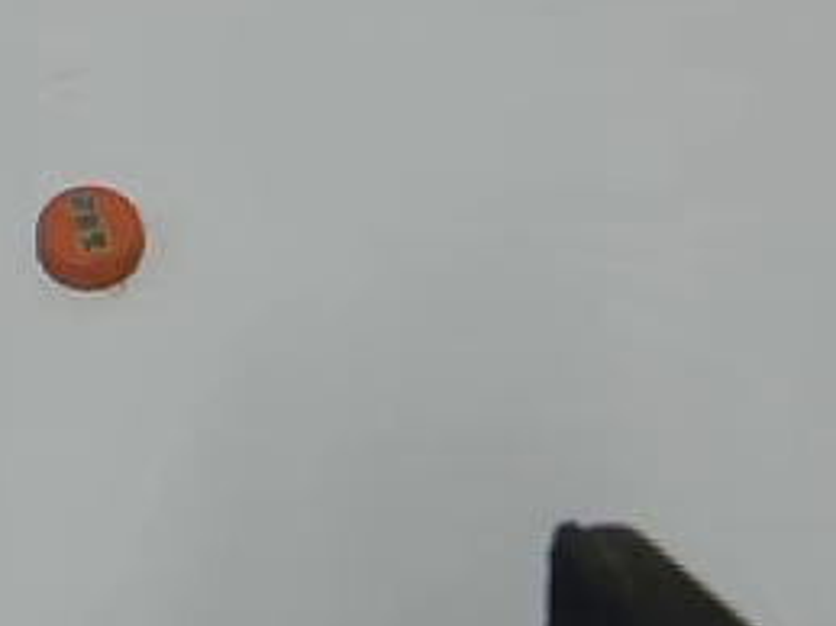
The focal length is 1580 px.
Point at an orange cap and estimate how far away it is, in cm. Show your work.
Pixel: (88, 230)
Opposite edges: (37, 237), (143, 237)
Size in the image = 143 − 37 = 106 px
Physical size ≈ 2.8 cm
Depth = focal length × physical size / size in the image = 1580 × 2.8 / 106 = 41.7 cm
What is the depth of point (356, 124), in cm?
45.8
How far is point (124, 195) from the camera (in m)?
0.437
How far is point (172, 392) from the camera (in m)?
0.401
